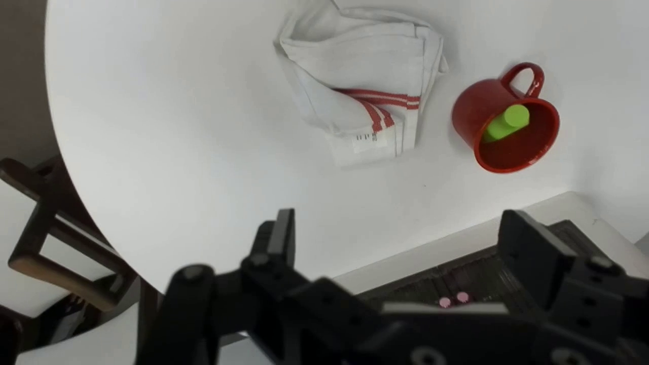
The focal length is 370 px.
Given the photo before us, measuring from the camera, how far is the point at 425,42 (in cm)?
36.6

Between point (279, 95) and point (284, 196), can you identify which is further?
point (284, 196)

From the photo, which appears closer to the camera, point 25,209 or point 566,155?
point 566,155

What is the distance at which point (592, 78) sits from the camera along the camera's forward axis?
447mm

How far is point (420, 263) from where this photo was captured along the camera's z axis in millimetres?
564

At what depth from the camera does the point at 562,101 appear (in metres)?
0.461

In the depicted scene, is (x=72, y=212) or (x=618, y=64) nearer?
(x=618, y=64)

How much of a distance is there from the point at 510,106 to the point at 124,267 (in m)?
0.928

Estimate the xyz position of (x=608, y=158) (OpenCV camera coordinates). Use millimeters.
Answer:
(401, -33, 523)

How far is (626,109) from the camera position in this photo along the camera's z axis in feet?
1.572

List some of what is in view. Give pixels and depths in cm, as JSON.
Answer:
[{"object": "folded white towel", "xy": [365, 66], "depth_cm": 36.8}, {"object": "red mug", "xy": [469, 108], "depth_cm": 40.8}, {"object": "round white table", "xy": [167, 152], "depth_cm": 44.6}, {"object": "chair", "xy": [66, 238], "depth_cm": 82.9}]

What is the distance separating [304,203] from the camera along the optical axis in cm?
51.2

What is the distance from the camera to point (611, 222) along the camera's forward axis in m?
0.601

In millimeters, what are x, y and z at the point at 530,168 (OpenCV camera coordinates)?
(289, -20, 518)

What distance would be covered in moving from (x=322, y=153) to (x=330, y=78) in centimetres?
11.3

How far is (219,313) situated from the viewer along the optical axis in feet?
0.361

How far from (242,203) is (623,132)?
1.711ft

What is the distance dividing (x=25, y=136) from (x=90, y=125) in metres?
1.096
